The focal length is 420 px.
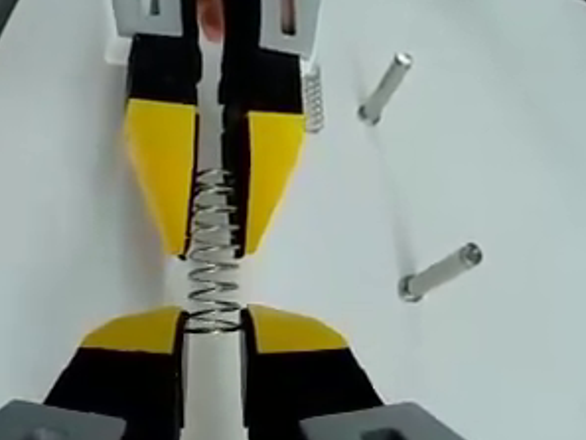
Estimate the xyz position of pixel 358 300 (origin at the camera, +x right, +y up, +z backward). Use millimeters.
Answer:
(36, -44, -223)

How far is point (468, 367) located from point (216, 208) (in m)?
0.19

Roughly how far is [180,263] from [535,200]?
0.28m

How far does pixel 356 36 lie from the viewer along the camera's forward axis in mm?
323

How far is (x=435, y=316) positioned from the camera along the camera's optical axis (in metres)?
0.23

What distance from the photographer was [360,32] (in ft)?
1.08

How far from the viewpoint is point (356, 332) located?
0.22m

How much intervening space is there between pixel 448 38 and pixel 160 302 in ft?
1.16

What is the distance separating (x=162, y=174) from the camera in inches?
4.77

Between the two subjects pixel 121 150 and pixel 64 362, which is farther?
pixel 121 150

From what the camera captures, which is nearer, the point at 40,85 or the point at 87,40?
the point at 40,85

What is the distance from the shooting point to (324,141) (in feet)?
0.86

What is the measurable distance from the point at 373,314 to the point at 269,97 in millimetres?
138

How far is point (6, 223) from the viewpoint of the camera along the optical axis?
17.9 cm

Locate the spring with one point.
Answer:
(214, 265)

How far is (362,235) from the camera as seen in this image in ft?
0.79

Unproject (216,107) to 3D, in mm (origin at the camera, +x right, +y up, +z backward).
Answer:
(-47, 70, -250)
